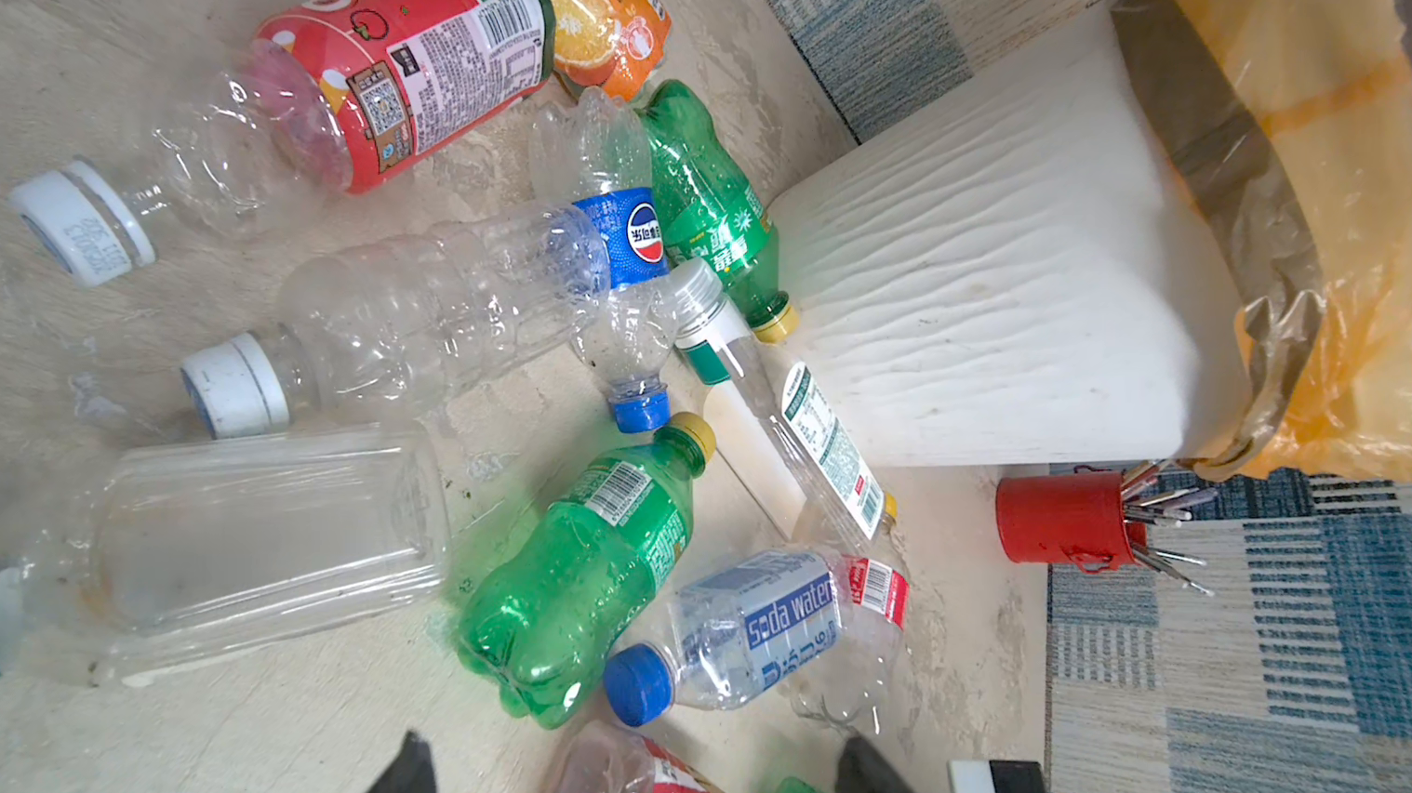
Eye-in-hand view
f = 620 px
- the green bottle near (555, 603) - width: 6cm
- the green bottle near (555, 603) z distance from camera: 25cm
